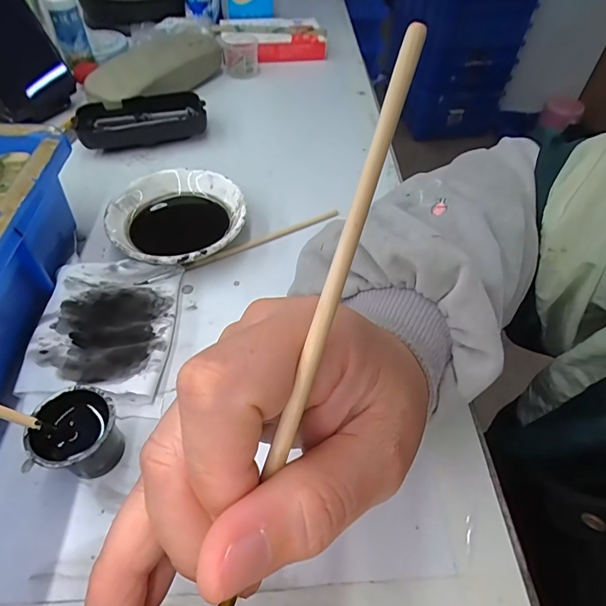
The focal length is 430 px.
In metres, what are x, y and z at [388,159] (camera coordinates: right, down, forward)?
(0.076, -0.127, 0.376)

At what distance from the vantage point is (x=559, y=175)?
254mm

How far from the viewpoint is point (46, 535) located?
19.4 cm

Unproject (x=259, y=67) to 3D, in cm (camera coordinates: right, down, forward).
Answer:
(-4.9, -26.7, 48.2)

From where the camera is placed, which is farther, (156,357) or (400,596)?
(156,357)

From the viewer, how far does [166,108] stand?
404 mm

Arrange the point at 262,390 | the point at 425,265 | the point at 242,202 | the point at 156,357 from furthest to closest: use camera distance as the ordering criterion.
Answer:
the point at 242,202
the point at 156,357
the point at 425,265
the point at 262,390

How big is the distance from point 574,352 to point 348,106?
368 millimetres

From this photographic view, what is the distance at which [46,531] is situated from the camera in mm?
195

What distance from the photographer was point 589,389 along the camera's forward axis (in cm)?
25.1

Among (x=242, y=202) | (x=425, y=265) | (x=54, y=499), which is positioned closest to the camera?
(x=425, y=265)

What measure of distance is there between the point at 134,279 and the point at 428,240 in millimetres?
195

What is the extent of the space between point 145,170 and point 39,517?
274 millimetres

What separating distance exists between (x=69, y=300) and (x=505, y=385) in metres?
0.320

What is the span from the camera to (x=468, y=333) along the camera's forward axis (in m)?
0.176

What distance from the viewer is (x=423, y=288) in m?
0.183

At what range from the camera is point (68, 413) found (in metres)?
0.199

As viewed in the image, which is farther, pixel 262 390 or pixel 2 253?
pixel 2 253

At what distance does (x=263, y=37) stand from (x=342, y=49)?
0.469 ft

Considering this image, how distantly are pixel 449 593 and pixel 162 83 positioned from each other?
0.437 metres

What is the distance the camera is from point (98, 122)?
15.25 inches

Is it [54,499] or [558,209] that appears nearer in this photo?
[54,499]

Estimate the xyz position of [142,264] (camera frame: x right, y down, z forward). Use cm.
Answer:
(-10.5, -2.5, 27.9)
